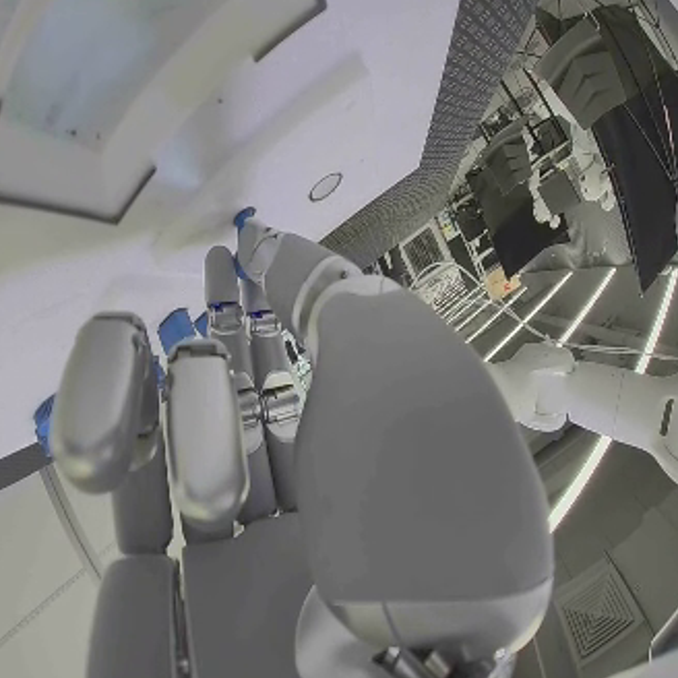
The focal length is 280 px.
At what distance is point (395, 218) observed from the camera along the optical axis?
0.359m

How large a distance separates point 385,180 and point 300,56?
15.3cm

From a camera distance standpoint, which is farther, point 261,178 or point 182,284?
point 182,284

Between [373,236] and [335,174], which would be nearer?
[335,174]

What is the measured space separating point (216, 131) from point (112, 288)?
75 millimetres

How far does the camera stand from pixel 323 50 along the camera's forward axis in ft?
0.222

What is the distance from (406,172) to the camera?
0.730ft

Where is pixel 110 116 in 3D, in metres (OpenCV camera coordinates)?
(-0.043, -0.034, 0.035)

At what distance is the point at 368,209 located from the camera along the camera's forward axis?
10.04 inches

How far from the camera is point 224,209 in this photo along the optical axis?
0.108 metres

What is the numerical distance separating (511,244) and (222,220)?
3.360 meters

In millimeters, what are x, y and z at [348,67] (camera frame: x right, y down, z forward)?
(4, -76, 80)

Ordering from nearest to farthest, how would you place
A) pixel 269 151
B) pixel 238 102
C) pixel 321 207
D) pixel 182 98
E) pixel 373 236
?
pixel 182 98
pixel 238 102
pixel 269 151
pixel 321 207
pixel 373 236

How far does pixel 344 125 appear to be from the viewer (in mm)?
109

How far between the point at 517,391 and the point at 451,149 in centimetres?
30.6

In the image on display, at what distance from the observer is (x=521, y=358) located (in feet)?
1.308

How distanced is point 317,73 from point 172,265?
0.094 meters

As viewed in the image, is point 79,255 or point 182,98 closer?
point 182,98

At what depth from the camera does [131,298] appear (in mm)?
113

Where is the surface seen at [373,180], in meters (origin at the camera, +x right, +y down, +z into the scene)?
(0.025, -0.092, 0.189)

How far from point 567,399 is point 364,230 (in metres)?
0.399

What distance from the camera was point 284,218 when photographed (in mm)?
151

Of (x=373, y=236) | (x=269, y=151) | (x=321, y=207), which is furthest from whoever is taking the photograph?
(x=373, y=236)
